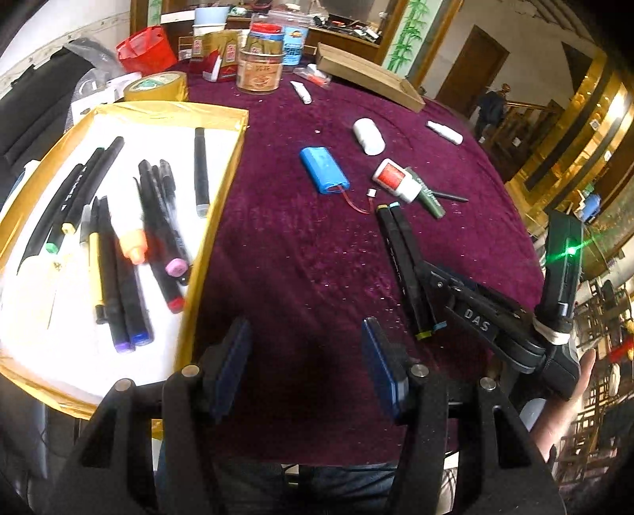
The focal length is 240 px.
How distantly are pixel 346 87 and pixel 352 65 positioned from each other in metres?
0.20

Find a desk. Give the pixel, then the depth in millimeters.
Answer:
[301,254], 211 millimeters

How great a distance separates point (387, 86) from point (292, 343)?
0.62 m

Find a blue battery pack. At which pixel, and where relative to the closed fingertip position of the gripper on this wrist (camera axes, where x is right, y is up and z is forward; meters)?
(323, 170), offset (0.020, 0.132, 0.123)

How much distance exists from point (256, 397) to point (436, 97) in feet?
17.85

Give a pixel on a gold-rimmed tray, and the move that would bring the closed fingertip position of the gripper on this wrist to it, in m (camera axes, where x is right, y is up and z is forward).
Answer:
(222, 190), offset (-0.066, 0.090, 0.052)

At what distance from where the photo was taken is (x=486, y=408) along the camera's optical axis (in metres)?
0.05

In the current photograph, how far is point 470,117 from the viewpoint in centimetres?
332.2

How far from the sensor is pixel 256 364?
6.12 inches

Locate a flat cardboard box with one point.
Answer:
(369, 75)

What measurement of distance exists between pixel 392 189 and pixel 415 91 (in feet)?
1.77

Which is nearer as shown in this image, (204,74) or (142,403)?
(142,403)

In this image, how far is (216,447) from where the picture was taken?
0.386ft

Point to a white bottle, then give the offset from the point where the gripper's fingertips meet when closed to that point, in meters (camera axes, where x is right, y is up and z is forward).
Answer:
(369,137), offset (0.092, 0.212, 0.182)

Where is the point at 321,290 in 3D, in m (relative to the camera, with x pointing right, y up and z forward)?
(0.013, -0.024, 0.198)

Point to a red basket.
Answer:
(147, 50)

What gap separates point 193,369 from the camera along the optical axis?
0.238ft

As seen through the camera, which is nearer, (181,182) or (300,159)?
(181,182)

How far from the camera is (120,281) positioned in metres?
0.13

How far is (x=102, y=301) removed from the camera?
0.13 meters

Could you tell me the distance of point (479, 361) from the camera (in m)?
0.20

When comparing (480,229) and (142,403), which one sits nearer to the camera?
(142,403)

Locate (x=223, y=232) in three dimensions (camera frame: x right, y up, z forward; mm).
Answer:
(-70, 23, 199)
